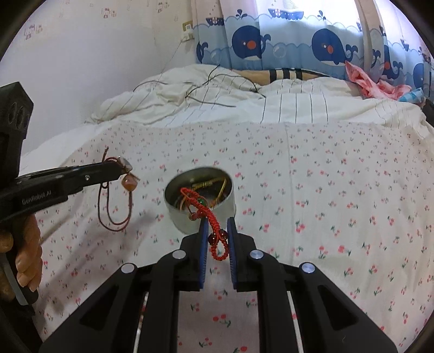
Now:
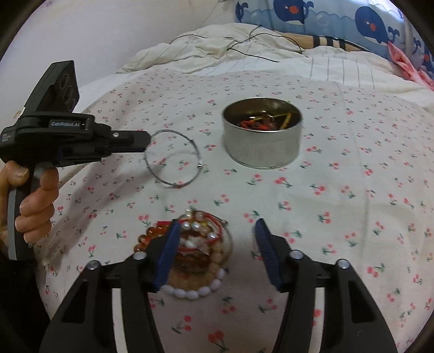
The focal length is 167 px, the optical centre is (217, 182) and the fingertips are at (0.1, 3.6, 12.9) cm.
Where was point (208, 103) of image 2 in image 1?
[160, 169]
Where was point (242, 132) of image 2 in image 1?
[178, 213]
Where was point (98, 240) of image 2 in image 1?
[82, 294]
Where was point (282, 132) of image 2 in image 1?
[214, 209]
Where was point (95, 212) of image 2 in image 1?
[75, 270]
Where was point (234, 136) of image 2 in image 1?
[174, 215]
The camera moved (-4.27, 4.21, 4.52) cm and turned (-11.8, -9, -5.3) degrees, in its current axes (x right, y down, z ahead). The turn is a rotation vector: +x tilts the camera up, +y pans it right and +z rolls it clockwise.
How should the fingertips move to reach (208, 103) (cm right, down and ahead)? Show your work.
In image 1: (160, 169)
Lens distortion: too large to triangulate
Depth by eye ≈ 29.6 cm
Right of the camera ≈ -1.7 cm
Down from the camera ≈ -15.1 cm
Offset = (right, down, depth) - fingertips = (-1.7, -15.1, 29.6) - (0.1, 3.6, 12.9) = (-1.8, -18.7, 16.7) cm
Between the fingers? no
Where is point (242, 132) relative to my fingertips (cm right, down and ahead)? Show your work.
In image 1: (178, 213)
Lens distortion: too large to triangulate
Depth by eye ≈ 16.1 cm
Right of the camera ≈ 2.5 cm
Down from the camera ≈ -5.0 cm
Offset = (right, down, depth) - fingertips = (2.5, -5.0, 16.1) - (0.1, 3.6, 12.9) = (2.4, -8.6, 3.2) cm
Between the fingers? no
